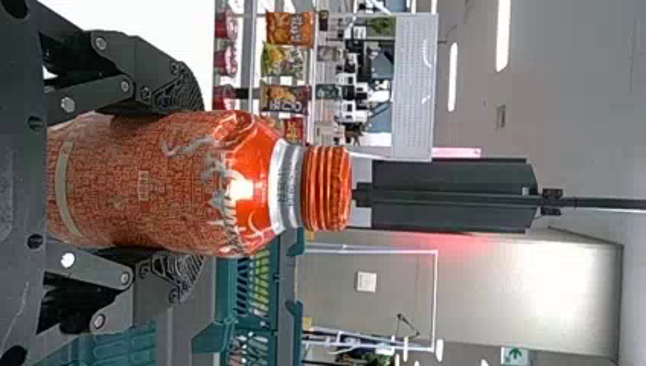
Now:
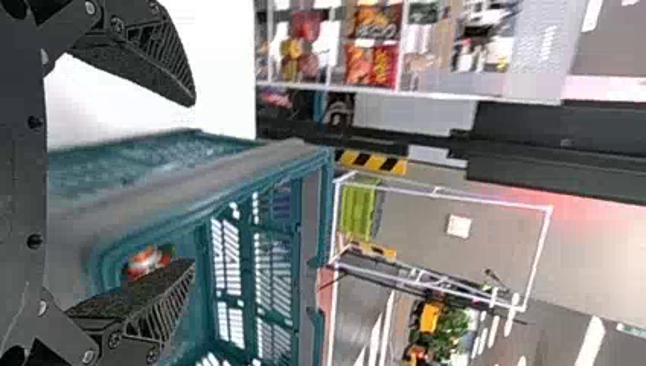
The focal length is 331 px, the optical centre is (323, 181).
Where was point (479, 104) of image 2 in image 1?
[373, 162]
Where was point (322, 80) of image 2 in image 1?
hidden
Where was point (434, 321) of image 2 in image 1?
out of view
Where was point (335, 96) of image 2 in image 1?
hidden
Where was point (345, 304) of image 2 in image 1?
out of view
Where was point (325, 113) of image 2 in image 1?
hidden
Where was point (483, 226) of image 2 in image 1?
[387, 278]
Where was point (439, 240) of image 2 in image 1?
[351, 298]
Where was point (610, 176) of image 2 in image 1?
[473, 210]
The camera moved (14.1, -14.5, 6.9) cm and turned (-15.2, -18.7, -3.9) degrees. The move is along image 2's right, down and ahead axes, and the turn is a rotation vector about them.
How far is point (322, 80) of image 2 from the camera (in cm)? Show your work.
In image 1: hidden, so can't triangulate
Depth by eye ≈ 147.8 cm
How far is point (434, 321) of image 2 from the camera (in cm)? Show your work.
In image 1: out of view, so can't triangulate
Depth by eye ≈ 746.0 cm
